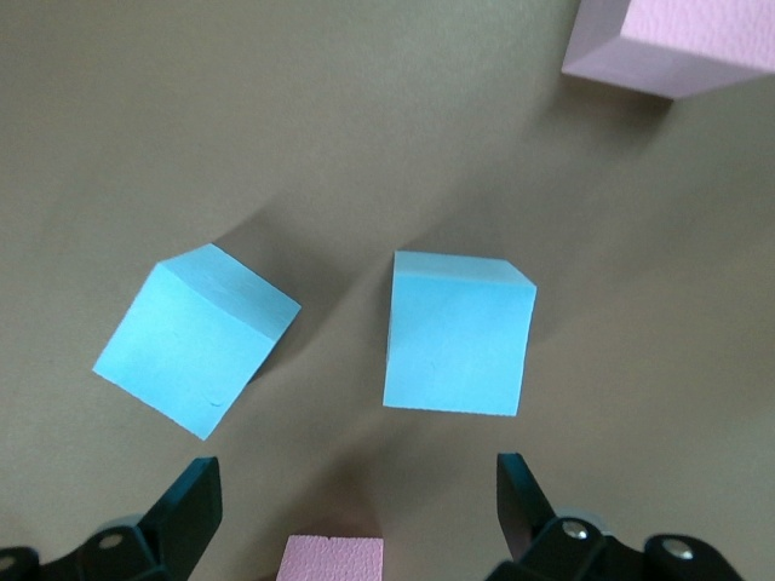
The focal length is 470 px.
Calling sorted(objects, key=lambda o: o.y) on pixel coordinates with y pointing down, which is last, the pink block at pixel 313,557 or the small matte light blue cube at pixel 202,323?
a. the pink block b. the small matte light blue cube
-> a
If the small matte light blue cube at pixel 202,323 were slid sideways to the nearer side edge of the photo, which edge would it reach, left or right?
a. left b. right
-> a
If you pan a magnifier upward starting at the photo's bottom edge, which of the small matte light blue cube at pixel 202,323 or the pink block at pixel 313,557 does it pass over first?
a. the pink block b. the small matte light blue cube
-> a
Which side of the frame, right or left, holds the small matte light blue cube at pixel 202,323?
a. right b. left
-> b
